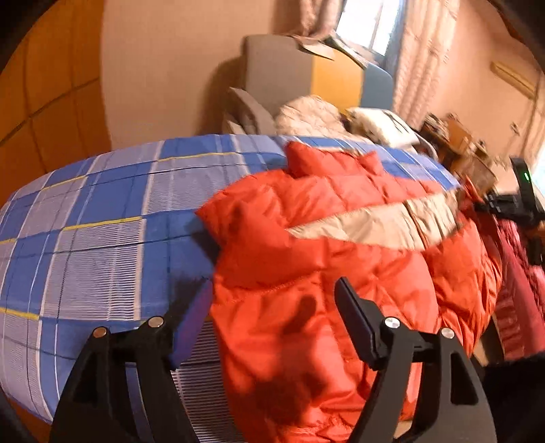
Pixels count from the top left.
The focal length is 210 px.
(1) Need to know if the surface at (267, 81) is further from the camera than the surface at (133, 286). Return a boolean.
Solution: True
(2) what is distance of the surface at (208, 153) to the camera
Report lengths in centimetres. Answer in a sentence.
Solution: It's 40.0 cm away.
(3) the depth at the surface at (135, 118)? Report lengths in centimetres. Tell me briefly.
Solution: Depth: 109.3 cm.
(4) Estimate how far from the lens the surface at (317, 166) is. Report lengths in centimetres. Tell me briefly.
Solution: 31.6 cm, roughly.
(5) From where this photo was taken, how far away is the surface at (305, 141)? Report lengths in centimetres. Answer in a sentence.
Solution: That's 51.2 cm.
(6) Give me the depth of the surface at (146, 252). Report lengths in centimetres. Tell me briefly.
Solution: Roughly 23.6 cm.
